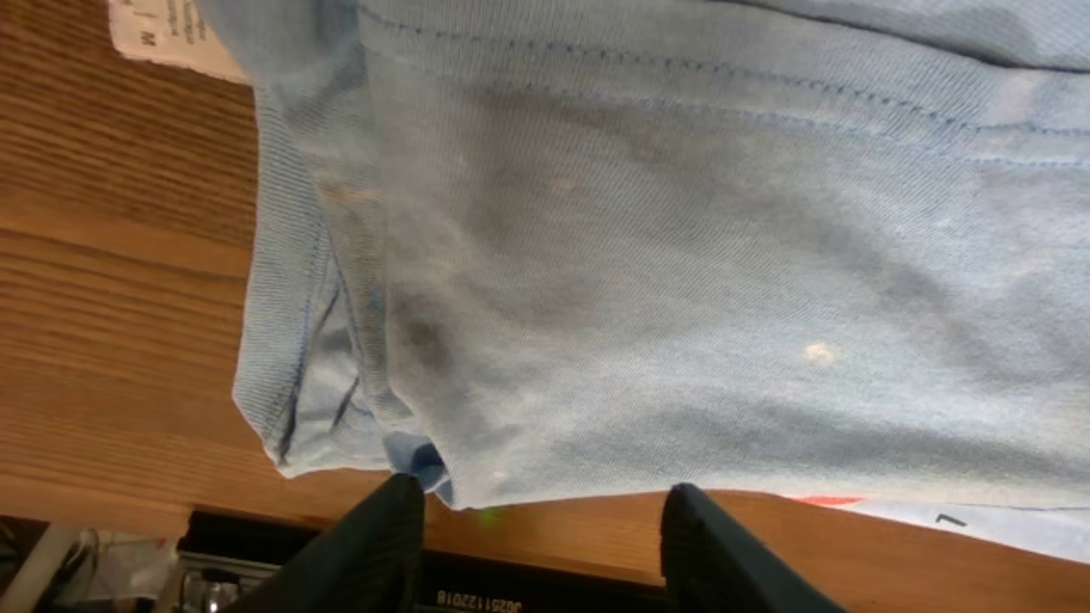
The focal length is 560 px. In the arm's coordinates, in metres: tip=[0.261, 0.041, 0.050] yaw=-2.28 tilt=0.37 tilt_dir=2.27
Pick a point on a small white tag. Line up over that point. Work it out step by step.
Small white tag: at (160, 33)
Going straight down, the gripper lands at: (557, 297)
Offset right in the image ≈ -0.074 m
Offset up in the image ≈ 0.054 m
Image right, in the arm's axes = (cos(yaw), sin(yaw)) = (cos(-2.28), sin(-2.28)) = (-0.651, -0.759)
Image up, in the arm's axes = (-sin(yaw), cos(yaw)) = (0.759, -0.651)
Move = offset right × image right + offset up × image up = -0.074 × (-0.651, -0.759) + 0.054 × (0.759, -0.651) = (0.089, 0.021) m
New position = tip + move = (0.261, 0.041) + (0.089, 0.021) = (0.350, 0.062) m
Distance to move = √(0.089² + 0.021²) = 0.091 m
Lined up already (within 0.02 m)? 0.091 ≥ 0.02, so no
